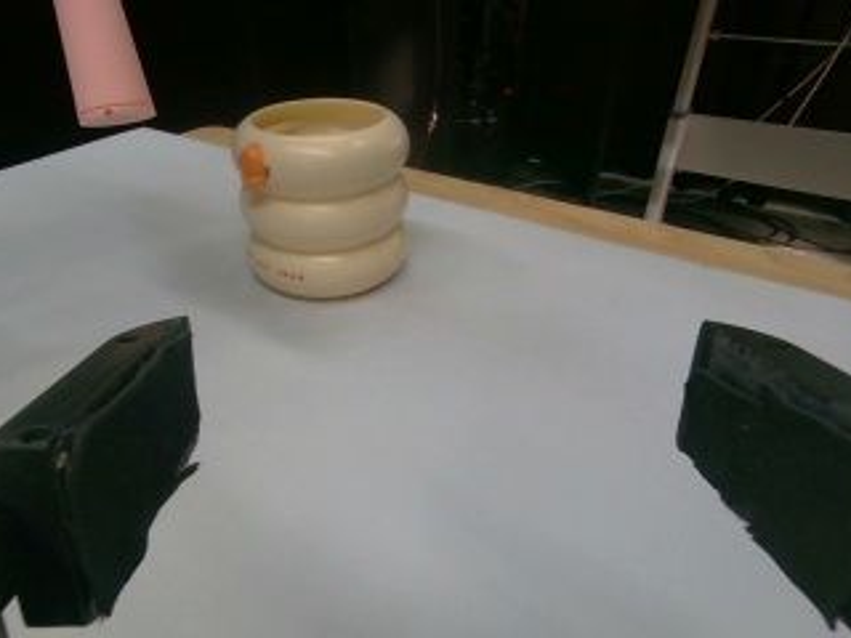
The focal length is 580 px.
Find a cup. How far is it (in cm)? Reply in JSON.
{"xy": [325, 195], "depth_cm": 31.2}
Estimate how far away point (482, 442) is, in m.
0.255
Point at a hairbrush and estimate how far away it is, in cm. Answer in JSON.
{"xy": [102, 62], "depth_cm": 22.5}
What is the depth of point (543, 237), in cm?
41.8
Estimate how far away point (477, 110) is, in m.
1.893
